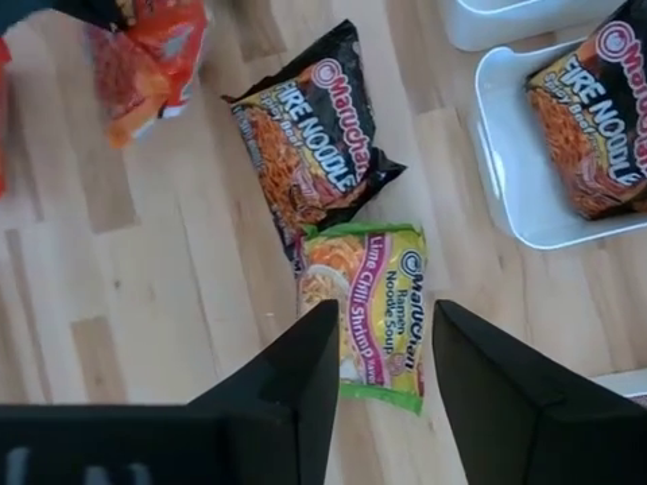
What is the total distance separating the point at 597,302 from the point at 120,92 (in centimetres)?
40.2

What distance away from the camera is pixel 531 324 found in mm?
360

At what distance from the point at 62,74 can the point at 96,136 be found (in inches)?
2.65

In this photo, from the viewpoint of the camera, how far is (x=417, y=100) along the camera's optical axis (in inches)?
14.62

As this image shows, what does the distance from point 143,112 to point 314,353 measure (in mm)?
279

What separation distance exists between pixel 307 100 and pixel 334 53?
4.2cm

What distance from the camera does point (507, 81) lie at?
13.38 inches

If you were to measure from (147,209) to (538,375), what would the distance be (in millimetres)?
399

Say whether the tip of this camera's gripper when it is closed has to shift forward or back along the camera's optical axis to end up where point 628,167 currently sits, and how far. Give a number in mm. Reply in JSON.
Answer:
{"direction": "forward", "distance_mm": 153}

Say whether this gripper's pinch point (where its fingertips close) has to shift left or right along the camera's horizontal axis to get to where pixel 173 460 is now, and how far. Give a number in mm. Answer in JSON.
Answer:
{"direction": "left", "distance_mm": 29}

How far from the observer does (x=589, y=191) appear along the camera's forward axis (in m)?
0.31

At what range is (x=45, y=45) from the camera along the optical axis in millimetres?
419

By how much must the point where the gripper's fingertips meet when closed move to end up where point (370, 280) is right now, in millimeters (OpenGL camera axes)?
(21, -12, -241)

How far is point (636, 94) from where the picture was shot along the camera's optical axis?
10.00 inches

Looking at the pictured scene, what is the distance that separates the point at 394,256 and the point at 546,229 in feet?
0.42

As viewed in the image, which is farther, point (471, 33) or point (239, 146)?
point (239, 146)

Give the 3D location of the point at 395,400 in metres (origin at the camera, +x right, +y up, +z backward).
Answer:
(0.059, -0.129, -0.350)

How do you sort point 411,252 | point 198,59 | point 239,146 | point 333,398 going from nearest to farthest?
point 333,398 → point 198,59 → point 411,252 → point 239,146

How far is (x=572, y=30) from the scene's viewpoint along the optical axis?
344mm

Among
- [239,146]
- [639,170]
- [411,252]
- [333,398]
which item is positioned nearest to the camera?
[333,398]

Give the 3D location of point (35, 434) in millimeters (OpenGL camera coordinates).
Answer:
(-23, -16, -36)

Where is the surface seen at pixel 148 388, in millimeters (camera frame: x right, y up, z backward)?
(-162, -137, -412)

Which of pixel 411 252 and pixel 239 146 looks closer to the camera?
pixel 411 252

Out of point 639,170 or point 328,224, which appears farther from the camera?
point 328,224

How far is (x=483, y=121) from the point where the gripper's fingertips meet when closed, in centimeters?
22.4

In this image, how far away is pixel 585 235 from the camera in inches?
11.07

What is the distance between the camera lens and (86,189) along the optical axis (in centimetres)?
41.7
